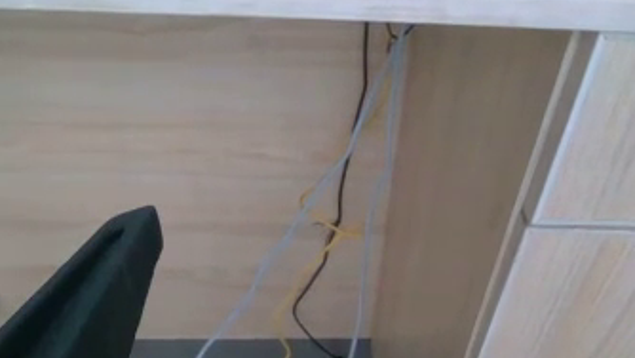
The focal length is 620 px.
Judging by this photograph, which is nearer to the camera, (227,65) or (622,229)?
(622,229)

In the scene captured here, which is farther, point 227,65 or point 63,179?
point 63,179

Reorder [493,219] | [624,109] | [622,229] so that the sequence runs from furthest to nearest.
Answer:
[493,219]
[622,229]
[624,109]

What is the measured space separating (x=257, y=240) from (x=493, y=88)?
68.6 cm

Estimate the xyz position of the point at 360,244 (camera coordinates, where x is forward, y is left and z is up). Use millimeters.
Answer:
(1073, -76, -114)

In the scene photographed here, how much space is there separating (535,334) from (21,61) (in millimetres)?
735

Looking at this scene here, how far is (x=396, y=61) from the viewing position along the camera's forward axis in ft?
2.678

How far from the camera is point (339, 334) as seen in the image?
123.2 centimetres

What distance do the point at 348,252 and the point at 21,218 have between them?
531mm

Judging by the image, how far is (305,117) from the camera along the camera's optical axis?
916 mm

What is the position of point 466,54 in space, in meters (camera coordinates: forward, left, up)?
(0.535, -0.126, 0.102)

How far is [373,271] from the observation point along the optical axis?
111.1 centimetres

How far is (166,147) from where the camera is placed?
0.954 m

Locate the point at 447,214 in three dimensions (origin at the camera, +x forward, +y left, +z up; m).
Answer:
(0.575, -0.121, -0.033)

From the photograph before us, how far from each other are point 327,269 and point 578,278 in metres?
0.725

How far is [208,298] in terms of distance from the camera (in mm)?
1168

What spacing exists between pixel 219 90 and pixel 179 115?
0.072 metres

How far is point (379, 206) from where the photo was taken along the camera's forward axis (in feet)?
3.324

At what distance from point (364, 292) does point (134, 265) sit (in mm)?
1058

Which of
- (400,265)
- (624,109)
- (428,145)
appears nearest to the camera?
(624,109)

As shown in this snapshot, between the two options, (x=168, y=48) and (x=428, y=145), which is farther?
(x=168, y=48)

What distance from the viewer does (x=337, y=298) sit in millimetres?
1162

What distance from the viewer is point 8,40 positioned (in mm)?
855
